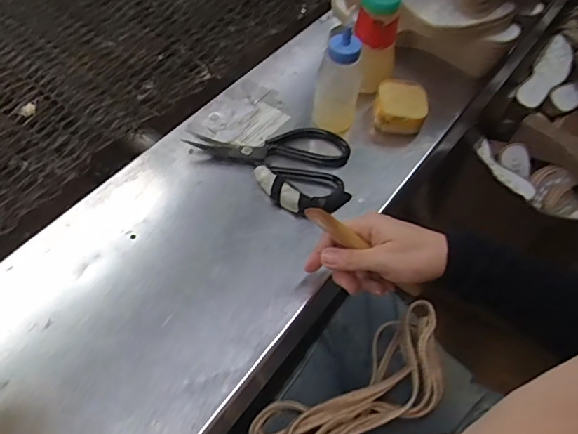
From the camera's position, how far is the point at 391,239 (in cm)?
41.4

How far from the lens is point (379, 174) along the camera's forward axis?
0.569m

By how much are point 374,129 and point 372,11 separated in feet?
0.445

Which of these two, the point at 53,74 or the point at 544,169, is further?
the point at 544,169

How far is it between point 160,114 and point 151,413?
1.242ft

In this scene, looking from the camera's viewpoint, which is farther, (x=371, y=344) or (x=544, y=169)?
(x=544, y=169)

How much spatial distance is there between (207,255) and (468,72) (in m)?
0.445

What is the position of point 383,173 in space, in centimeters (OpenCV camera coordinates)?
(11.0, -5.1, 57.1)

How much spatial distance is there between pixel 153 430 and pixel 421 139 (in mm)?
435

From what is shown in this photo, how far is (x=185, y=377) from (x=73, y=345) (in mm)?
105

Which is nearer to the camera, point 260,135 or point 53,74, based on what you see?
point 260,135

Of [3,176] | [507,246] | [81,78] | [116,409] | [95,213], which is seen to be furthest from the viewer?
[507,246]

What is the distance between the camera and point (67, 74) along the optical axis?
0.680 metres

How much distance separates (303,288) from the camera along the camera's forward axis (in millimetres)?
490

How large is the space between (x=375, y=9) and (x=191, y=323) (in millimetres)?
399

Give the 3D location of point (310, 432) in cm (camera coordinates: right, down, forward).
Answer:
(2.2, 22.1, 50.5)

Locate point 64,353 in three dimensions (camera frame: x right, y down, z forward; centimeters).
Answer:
(-19.6, 11.9, 43.0)

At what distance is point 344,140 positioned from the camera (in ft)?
1.913

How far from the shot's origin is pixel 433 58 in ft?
2.264

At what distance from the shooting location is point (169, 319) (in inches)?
17.93

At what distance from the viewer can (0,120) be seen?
62.7 cm

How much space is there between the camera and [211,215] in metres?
0.527

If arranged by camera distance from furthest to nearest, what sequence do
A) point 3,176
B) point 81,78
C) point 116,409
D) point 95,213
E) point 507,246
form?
point 507,246, point 81,78, point 3,176, point 95,213, point 116,409
